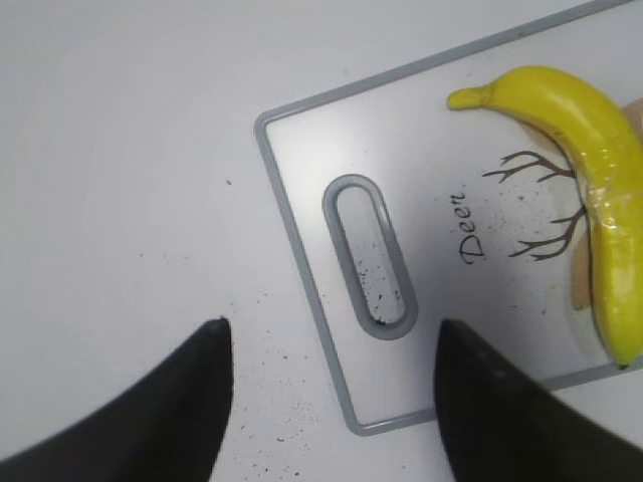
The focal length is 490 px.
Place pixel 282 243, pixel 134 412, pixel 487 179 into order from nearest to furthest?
pixel 134 412 → pixel 487 179 → pixel 282 243

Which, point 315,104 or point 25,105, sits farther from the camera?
point 25,105

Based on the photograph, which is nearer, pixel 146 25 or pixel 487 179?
pixel 487 179

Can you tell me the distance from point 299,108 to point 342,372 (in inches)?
6.87

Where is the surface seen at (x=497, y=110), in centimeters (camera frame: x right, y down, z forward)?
(10.6, -7.1, 30.5)

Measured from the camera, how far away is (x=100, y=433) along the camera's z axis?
0.238ft

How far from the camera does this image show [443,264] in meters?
0.31

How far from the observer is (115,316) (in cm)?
34.6

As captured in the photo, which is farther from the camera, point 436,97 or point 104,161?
point 104,161

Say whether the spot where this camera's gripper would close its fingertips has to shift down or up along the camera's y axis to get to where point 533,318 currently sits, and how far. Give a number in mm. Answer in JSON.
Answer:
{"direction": "down", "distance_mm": 25}

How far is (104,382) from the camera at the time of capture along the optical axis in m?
0.35

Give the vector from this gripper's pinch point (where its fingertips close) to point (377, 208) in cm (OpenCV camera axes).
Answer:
(3.2, -4.4, 19.6)

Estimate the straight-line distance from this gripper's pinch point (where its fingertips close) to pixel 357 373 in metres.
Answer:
0.21

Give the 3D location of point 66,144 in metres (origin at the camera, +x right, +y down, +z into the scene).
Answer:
(-0.178, -0.057, 0.343)

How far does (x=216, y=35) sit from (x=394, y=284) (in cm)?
20.2

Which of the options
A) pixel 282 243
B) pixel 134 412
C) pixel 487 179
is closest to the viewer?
pixel 134 412

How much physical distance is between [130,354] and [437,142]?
25.4cm

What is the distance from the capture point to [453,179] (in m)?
0.31

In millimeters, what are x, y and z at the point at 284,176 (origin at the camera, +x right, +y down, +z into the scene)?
(-26, -33, 322)

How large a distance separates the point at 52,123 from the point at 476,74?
285 millimetres

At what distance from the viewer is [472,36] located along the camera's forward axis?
30.9 cm

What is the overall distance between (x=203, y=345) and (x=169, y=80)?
0.863ft

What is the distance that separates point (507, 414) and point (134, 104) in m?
0.32

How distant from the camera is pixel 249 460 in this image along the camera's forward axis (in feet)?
1.12

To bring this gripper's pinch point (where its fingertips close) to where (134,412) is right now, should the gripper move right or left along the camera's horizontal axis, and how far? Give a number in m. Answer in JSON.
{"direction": "left", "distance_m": 0.033}

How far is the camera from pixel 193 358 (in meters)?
0.11

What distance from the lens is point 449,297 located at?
1.033 feet
